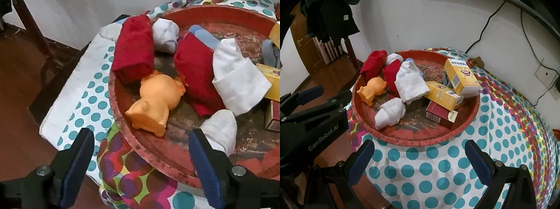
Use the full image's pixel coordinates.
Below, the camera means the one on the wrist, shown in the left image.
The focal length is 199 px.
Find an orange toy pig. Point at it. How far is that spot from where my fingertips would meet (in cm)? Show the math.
Where the fingertips would meet: pixel (140, 129), depth ≈ 13.1 cm
Orange toy pig: pixel (155, 104), depth ≈ 22.0 cm
Ahead = object depth - fingertip depth = 22.0 - 13.1 = 8.9 cm
Right of the fingertips ≈ 1.7 cm
Down from the fingertips ≈ -0.6 cm
Straight-line distance = √(ahead² + right² + down²) = √(8.9² + 1.7² + (-0.6)²) = 9.1 cm
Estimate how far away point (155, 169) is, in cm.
21.1
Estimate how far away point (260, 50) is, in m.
0.30
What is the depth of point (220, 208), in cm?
6.1
